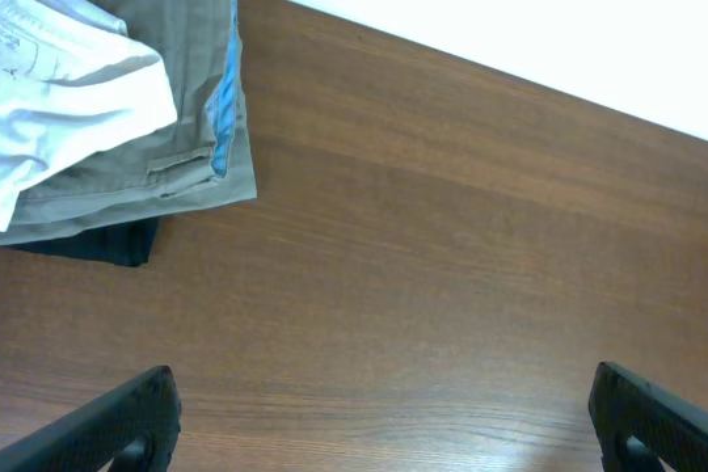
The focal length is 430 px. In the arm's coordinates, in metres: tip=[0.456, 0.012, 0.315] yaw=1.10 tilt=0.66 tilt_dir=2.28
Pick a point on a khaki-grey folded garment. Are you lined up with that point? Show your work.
Khaki-grey folded garment: at (164, 177)
Spot straight below the gripper: (288, 321)
Error right in the picture: about -0.107 m
Error up in the picture: about 0.116 m
Picture right, in the arm's axes = (cos(yaw), sin(yaw)) = (cos(1.10), sin(1.10)) = (0.454, 0.891)
Picture up, in the arm's axes = (-sin(yaw), cos(yaw)) = (-0.891, 0.454)
Move = error right * picture right + error up * picture up = -0.107 * (0.454, 0.891) + 0.116 * (-0.891, 0.454) = (-0.152, -0.043) m
New position = tip + move = (0.456, 0.012) + (-0.152, -0.043) = (0.304, -0.031) m
Length of the move = sqrt((-0.152)^2 + (-0.043)^2) = 0.158 m
Lined up (within 0.02 m)? 0.158 >= 0.02, so no
